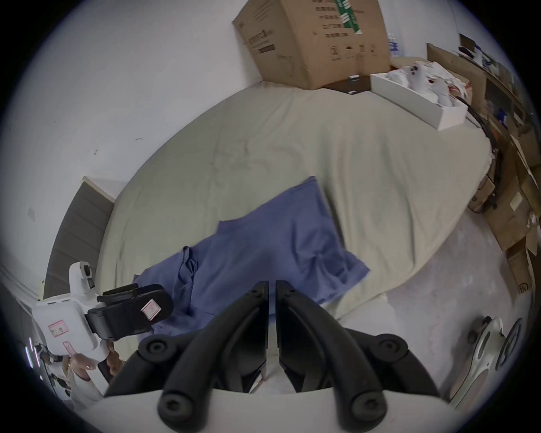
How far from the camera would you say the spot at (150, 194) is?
I'd say 51.1 centimetres.
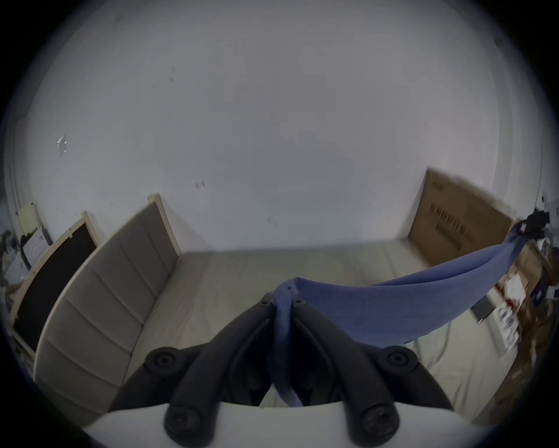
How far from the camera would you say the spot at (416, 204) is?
I'd say 80.6 centimetres.
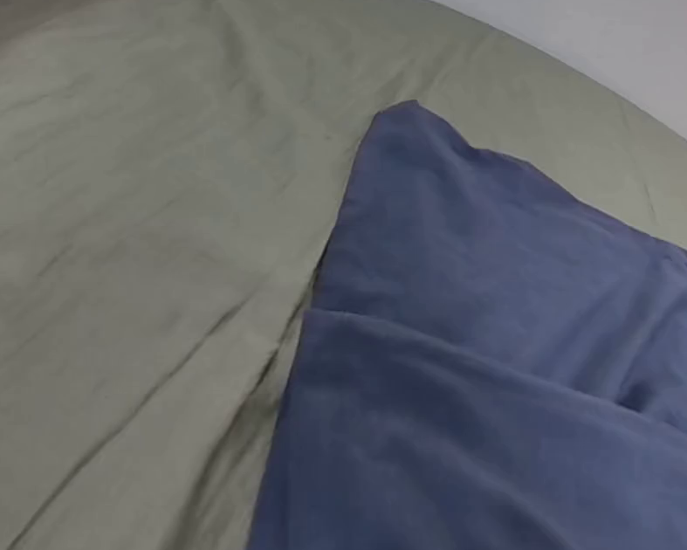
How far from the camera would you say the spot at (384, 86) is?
I'd say 45.1 centimetres.
